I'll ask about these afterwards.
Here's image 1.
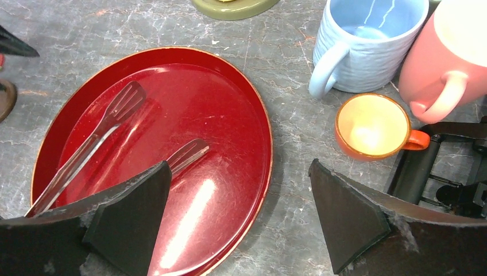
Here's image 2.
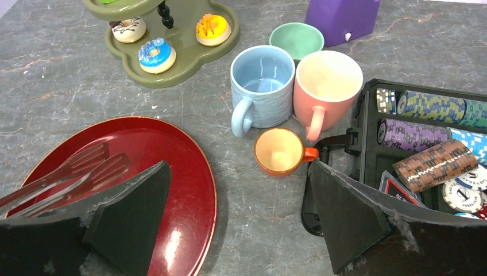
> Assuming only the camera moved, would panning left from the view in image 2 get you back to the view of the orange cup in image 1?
Yes
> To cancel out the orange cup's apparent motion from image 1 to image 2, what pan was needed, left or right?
Left
